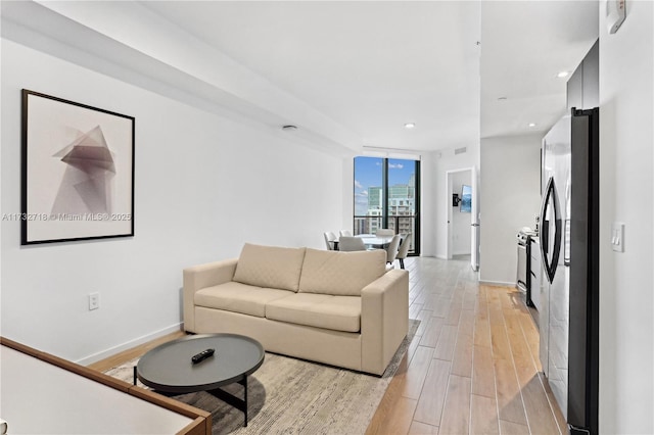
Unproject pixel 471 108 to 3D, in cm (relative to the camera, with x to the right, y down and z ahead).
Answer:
(217, -163, 536)

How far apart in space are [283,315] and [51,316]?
1.66m

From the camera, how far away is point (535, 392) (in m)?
2.40

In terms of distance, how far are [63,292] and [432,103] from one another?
15.7 feet

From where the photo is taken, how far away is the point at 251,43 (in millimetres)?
3279

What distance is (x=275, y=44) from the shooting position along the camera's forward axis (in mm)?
3293

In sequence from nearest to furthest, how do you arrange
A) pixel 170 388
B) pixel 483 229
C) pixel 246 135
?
pixel 170 388
pixel 246 135
pixel 483 229

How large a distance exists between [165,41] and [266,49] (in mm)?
902

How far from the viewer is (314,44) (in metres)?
3.29

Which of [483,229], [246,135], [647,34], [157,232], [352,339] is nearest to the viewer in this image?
[647,34]

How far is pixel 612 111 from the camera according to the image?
1.65 metres

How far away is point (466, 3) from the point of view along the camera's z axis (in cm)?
257

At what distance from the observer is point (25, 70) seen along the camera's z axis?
7.81ft

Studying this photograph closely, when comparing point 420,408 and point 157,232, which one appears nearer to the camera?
point 420,408

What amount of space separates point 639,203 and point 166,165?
3.48 metres

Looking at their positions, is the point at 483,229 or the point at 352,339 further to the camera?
the point at 483,229

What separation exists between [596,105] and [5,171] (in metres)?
3.84

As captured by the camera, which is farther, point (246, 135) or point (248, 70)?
point (246, 135)

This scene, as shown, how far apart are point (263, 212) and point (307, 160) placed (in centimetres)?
161

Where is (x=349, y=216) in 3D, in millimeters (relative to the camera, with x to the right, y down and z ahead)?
(512, -11, 7945)

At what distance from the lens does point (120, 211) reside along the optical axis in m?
3.00

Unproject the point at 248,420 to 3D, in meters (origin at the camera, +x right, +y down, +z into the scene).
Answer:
(-0.45, 1.18, 2.07)

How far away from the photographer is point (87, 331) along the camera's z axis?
9.11ft
